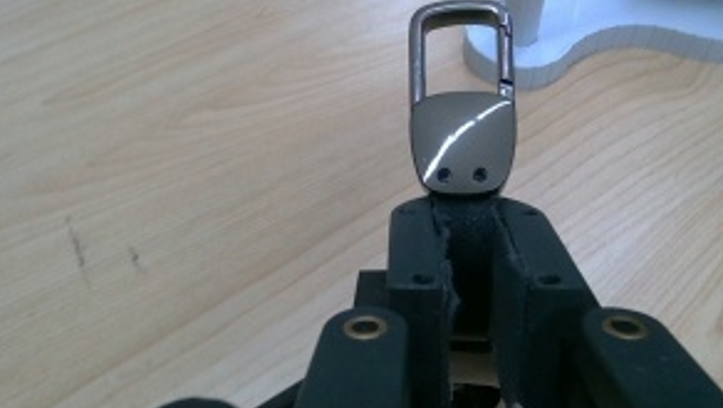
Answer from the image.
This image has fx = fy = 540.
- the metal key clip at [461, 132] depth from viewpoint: 112mm
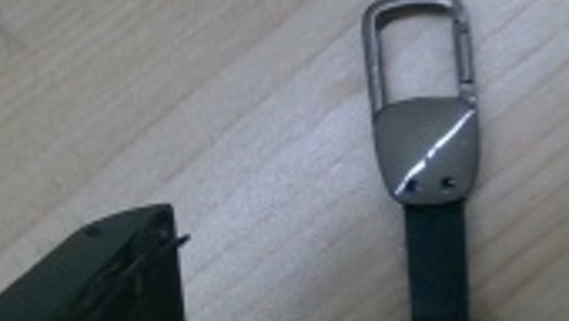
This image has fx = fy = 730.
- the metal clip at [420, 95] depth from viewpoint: 148mm
